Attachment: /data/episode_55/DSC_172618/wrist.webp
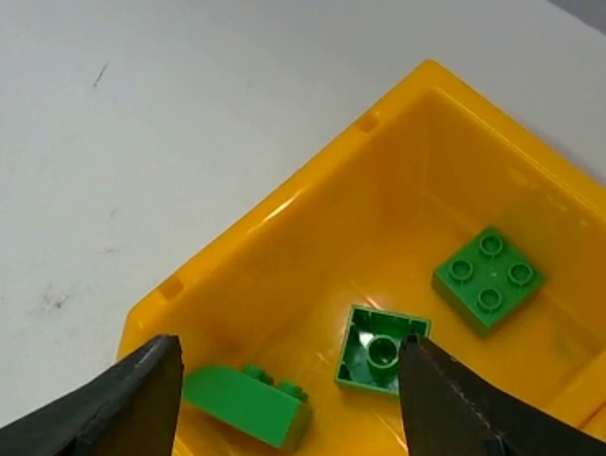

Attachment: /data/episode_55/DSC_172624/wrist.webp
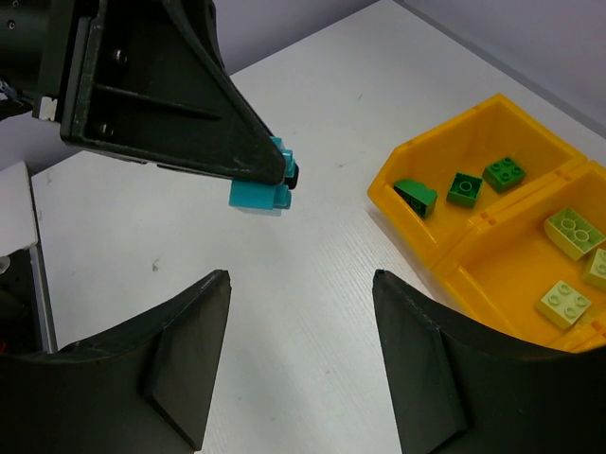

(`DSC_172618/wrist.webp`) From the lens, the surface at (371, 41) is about 341 mm away.
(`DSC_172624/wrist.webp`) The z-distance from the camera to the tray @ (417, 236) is 387 mm.
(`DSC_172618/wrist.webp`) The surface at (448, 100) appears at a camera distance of 225 mm.
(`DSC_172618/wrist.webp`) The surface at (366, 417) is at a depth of 257 mm.
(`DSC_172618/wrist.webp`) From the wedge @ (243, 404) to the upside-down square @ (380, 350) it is 57 mm.
